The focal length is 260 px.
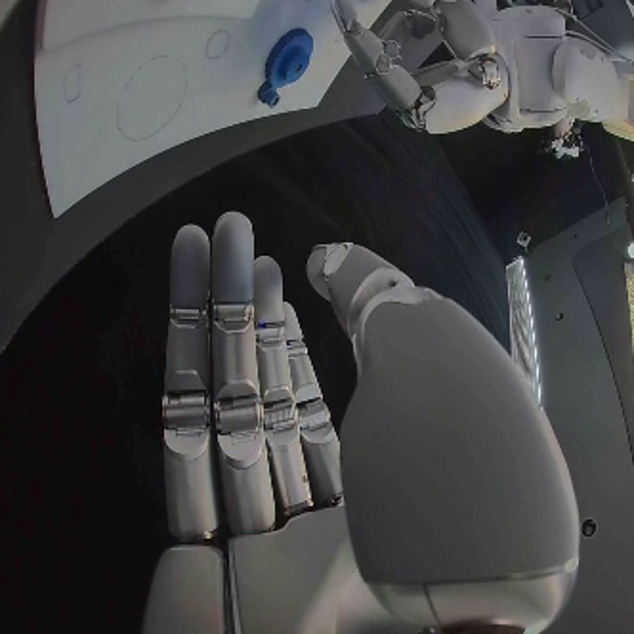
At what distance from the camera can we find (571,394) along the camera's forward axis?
4.159 feet

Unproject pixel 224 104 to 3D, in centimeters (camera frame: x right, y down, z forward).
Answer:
(-10.2, -18.0, 23.4)

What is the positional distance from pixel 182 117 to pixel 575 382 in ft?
7.899

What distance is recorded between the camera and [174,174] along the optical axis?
9.75 inches

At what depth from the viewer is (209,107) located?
22.1 centimetres

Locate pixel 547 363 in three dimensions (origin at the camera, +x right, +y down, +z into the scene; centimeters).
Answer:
(195.6, 27.3, 160.1)

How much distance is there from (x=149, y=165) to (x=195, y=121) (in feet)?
0.181

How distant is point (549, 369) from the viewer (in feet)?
5.112

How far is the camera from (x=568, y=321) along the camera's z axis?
1586 millimetres

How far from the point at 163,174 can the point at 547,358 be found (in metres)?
2.581

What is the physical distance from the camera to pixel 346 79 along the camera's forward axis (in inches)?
15.90

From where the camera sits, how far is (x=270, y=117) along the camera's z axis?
0.332 metres

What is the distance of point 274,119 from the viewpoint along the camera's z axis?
1.127ft

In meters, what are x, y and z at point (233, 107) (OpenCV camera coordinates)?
(-0.098, -0.187, 0.251)

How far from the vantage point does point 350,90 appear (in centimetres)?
45.3

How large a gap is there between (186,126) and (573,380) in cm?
241.5
